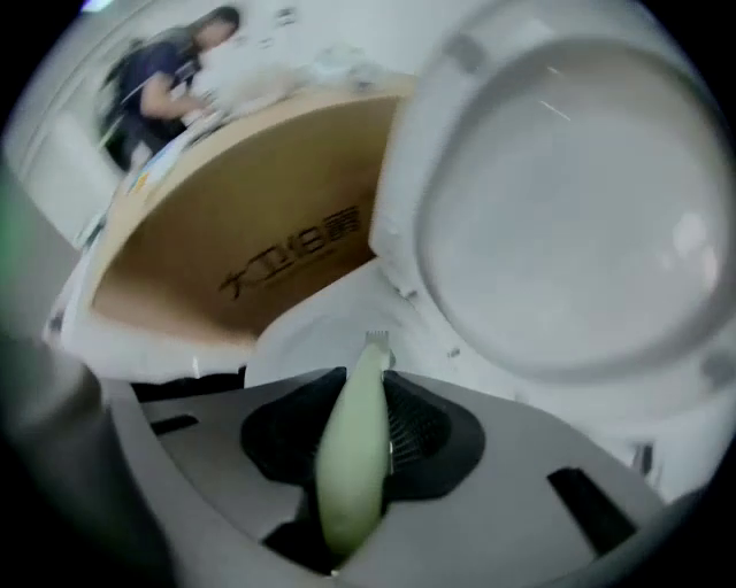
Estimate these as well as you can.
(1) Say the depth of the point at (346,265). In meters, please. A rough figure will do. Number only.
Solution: 0.51
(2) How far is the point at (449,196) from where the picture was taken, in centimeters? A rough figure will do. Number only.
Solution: 14
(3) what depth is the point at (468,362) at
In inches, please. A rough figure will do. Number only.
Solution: 9
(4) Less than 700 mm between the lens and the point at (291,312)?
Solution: yes
